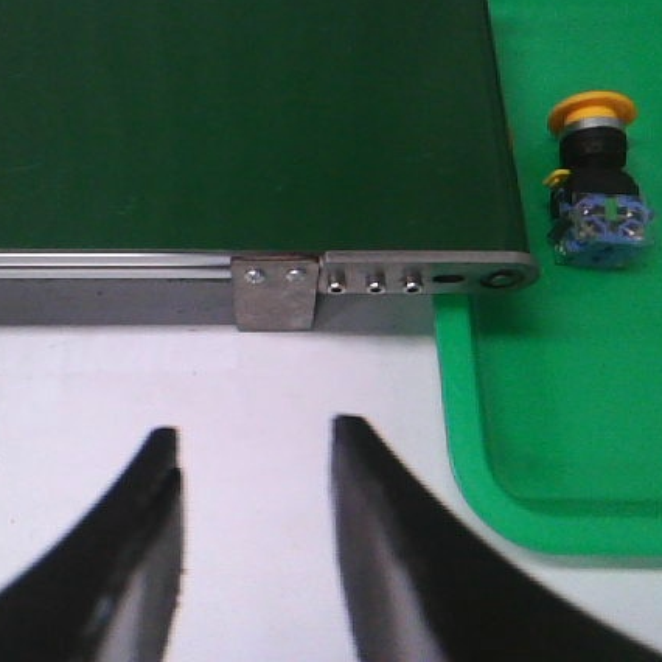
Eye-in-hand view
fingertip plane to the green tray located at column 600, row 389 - 7.5 in
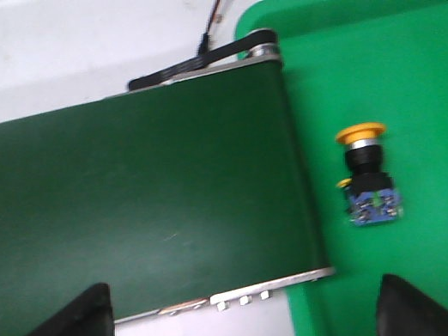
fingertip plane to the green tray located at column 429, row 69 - 11.4 in
